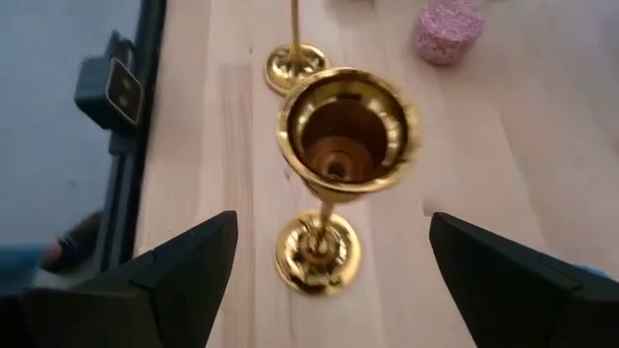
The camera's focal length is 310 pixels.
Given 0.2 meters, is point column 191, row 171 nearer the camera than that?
Nope
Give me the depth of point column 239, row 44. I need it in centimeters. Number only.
33.1
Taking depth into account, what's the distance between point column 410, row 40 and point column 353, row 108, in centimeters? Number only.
29.7
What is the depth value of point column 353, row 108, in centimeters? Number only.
8.4
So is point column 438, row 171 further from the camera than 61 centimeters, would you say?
Nope
